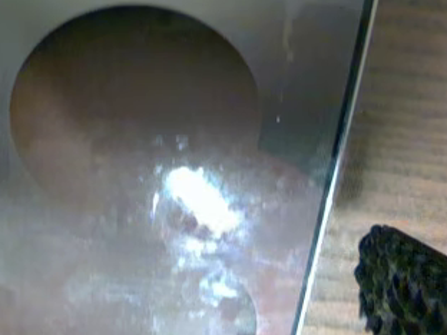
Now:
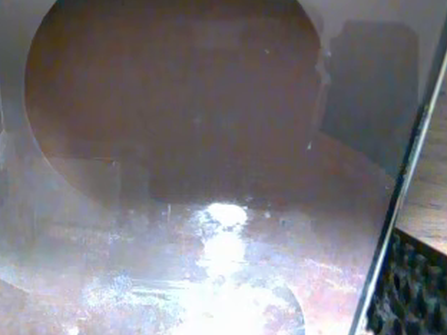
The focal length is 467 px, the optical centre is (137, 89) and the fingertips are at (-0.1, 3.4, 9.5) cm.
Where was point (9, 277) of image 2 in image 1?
out of view
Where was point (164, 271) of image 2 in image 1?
[132, 270]
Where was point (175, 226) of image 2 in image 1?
[140, 231]
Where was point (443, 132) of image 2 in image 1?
[365, 144]
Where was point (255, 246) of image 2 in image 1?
[210, 247]
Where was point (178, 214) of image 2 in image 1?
[142, 220]
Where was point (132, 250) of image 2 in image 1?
[104, 253]
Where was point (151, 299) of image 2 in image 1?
[122, 295]
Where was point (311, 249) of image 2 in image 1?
[257, 248]
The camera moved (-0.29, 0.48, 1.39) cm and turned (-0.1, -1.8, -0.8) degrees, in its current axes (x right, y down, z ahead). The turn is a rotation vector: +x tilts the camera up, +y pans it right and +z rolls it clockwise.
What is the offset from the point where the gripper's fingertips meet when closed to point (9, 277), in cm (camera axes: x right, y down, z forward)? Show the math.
Match in image 1: out of view, so can't triangulate
Depth by eye ~ 8.8 cm
Right of the camera = (x - centre x) * depth / focal length = (9 - 137) * 8.8 / 467 = -2.4 cm
Down from the camera = (y - centre y) * depth / focal length = (277 - 89) * 8.8 / 467 = 3.5 cm
Offset = (right, down, depth) - fingertips = (-2.4, 3.5, 8.8) - (-0.1, 3.4, 9.5) = (-2.3, 0.1, -0.7) cm
Is that point where the fingertips would close? maybe
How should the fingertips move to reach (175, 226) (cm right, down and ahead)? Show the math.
Match in image 1: (140, 231)
Lens distortion: small
Corrected for the turn = (140, 231) rotated by (0.1, 1.8, 0.8) degrees = (153, 230)
Parallax in x = 153 - 175 = -22 px
Pixels from centre = 153 - 137 = 16 px
Depth = (focal length * move right - pixels from centre * move ahead) / parallax = (467 * (-0.29) - 16 * 1.39) / (-22) = (-135.43 - 22.24) / (-22) = -157.67 / (-22) = 7.2 cm
Right of the camera = (x - centre x) * depth / focal length = (175 - 137) * 7.2 / 467 = 0.6 cm
Down from the camera = (y - centre y) * depth / focal length = (226 - 89) * 7.2 / 467 = 2.1 cm
Offset = (right, down, depth) - fingertips = (0.6, 2.1, 7.2) - (-0.1, 3.4, 9.5) = (0.7, -1.3, -2.3) cm
Is that point where the fingertips would close? no
